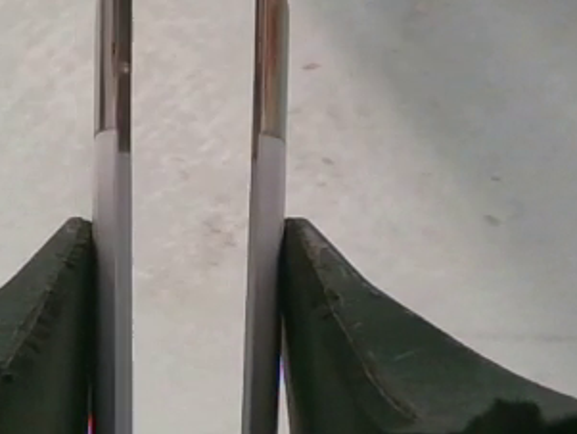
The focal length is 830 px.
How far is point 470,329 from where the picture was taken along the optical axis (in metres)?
0.234

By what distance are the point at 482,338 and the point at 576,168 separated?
54mm

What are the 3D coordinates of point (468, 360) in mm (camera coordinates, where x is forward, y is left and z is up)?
(90, -18, -14)

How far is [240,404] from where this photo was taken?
0.257 metres

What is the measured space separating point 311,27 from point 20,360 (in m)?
0.137

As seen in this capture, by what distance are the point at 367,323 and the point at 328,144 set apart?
0.122 m

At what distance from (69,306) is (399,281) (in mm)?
135

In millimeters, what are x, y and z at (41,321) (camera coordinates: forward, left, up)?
(97, 29, -12)

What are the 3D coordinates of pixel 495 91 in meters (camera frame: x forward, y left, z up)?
(0.204, -0.049, 0.031)

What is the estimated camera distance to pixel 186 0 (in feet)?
0.668

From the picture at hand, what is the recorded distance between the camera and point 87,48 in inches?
8.38

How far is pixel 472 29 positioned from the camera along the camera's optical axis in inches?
7.80

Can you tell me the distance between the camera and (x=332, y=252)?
125mm

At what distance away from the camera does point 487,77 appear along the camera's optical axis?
20.3cm

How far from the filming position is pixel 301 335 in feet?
0.365

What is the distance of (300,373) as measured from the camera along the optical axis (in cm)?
11.6
